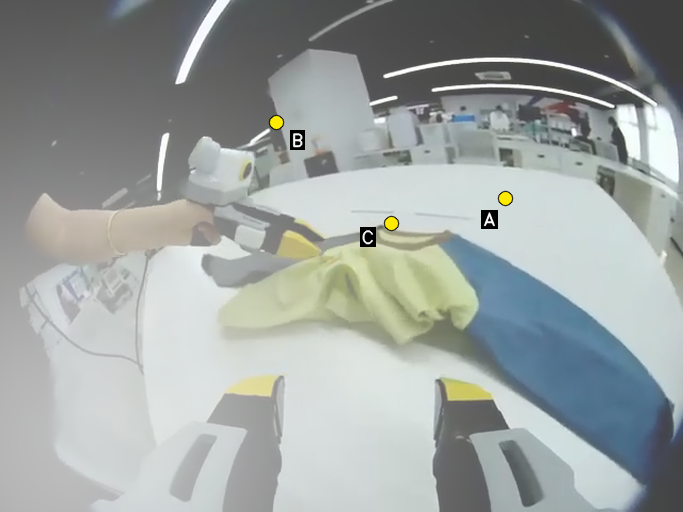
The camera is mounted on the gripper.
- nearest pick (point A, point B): point A
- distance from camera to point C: 42.7cm
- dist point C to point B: 373.9cm
